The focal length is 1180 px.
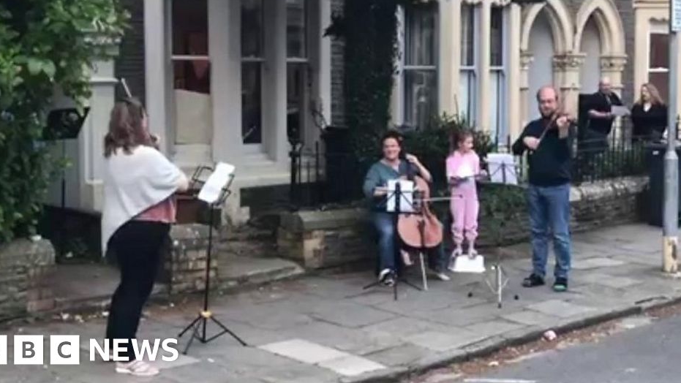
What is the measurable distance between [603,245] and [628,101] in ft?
23.6

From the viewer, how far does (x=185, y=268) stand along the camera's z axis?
9920 millimetres

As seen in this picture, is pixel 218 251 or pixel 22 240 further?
pixel 218 251

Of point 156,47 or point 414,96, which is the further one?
point 414,96

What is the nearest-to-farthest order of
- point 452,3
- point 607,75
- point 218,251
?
point 218,251
point 452,3
point 607,75

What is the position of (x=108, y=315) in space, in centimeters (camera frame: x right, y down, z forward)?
(-163, 87, 825)

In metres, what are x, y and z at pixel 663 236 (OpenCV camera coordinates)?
(3.28, 0.46, 11.97)

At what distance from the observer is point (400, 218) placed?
10.6m

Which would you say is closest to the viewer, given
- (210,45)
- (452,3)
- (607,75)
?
(210,45)

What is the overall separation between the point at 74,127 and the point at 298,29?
4261 millimetres

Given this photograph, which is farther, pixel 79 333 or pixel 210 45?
pixel 210 45

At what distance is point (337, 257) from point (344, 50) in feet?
10.1

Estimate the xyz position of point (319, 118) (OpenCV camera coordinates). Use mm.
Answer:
(-258, -894, 14314)

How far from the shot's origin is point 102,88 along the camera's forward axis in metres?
12.1

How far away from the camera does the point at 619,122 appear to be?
1861 centimetres

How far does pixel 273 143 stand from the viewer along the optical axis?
45.2 ft

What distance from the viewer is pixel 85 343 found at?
8326 mm

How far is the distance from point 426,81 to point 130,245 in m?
9.48

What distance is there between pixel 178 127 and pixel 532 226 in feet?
14.0

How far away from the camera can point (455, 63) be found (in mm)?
16482

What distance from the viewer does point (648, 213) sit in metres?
15.8

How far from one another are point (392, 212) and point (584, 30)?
1036cm

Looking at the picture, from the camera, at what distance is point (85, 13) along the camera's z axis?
842 cm
